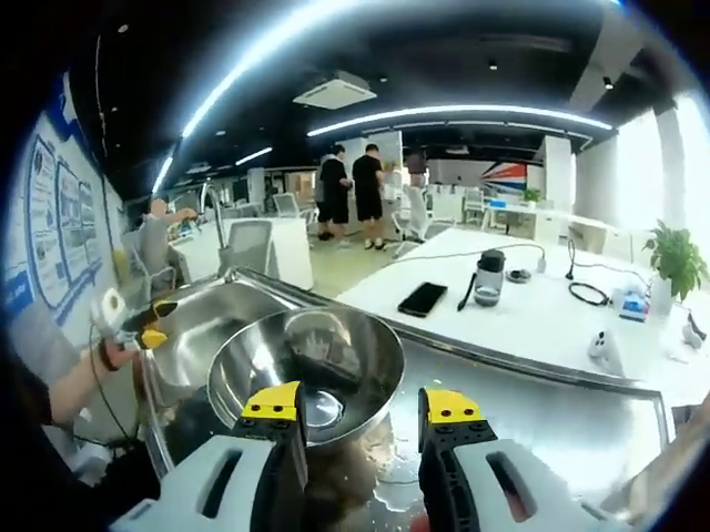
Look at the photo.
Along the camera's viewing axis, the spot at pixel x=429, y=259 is 842 millimeters out.
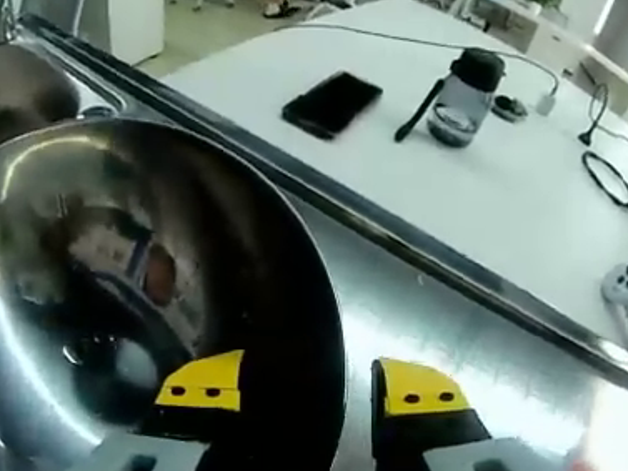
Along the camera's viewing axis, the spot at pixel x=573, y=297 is 310 millimeters out.
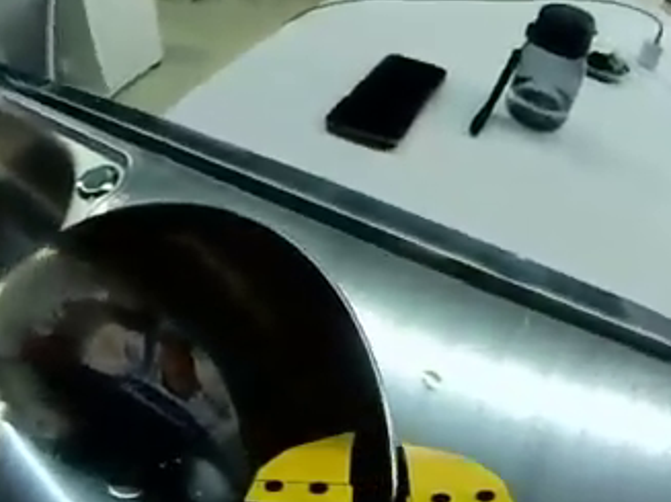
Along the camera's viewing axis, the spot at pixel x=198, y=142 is 310 millimeters out.
